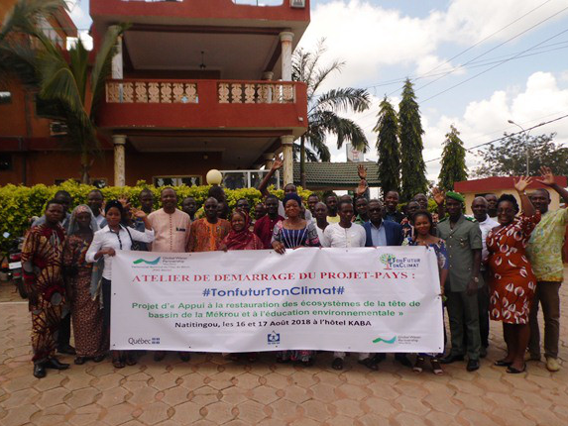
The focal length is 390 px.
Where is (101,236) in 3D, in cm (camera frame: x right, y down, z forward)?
(-170, 22, 363)

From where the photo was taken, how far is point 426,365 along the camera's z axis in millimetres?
3744

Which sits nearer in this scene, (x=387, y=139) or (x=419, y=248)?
(x=419, y=248)

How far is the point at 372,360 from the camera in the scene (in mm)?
3707

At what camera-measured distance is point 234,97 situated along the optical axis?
34.7 feet

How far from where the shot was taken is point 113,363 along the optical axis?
3.69 metres

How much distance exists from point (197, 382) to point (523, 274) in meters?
3.00

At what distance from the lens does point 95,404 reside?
2.99m

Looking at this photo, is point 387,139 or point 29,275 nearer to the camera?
point 29,275

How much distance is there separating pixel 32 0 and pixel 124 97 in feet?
10.1

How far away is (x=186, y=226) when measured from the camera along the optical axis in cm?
417

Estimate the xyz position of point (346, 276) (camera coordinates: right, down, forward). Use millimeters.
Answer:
(571, 586, 3650)

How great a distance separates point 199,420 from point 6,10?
14.0 m

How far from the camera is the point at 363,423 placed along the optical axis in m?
2.80

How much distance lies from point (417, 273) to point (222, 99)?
8292 mm

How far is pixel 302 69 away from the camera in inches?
608

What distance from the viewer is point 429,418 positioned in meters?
2.87

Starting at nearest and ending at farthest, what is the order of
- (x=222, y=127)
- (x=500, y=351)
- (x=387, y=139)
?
1. (x=500, y=351)
2. (x=222, y=127)
3. (x=387, y=139)

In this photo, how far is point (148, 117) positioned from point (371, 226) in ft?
26.3

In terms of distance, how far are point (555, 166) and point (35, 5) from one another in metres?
35.8

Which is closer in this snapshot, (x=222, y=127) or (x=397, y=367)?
(x=397, y=367)

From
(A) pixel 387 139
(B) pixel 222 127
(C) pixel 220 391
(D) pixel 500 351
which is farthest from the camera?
(A) pixel 387 139

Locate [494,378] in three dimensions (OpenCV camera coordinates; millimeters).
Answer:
(1818, 1436, 3500)
